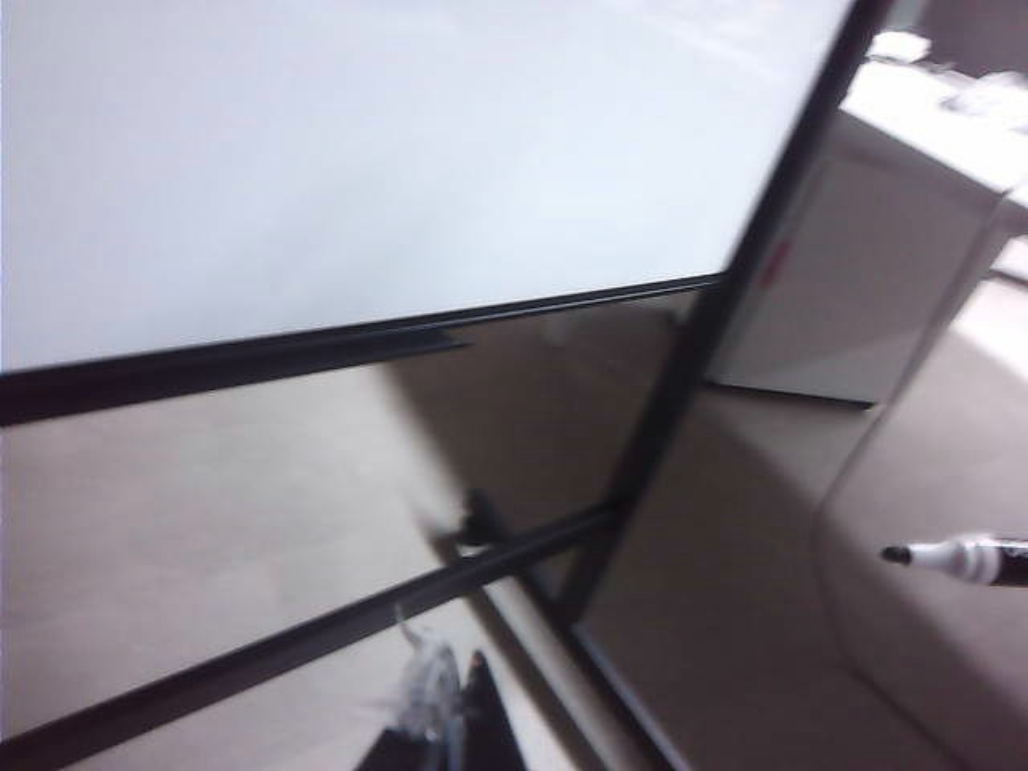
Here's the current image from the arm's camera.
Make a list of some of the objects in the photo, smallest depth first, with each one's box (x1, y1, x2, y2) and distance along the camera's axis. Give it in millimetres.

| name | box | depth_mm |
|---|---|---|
| whiteboard with black frame | [2, 0, 851, 373] | 355 |
| white cabinet | [710, 64, 1028, 403] | 1517 |

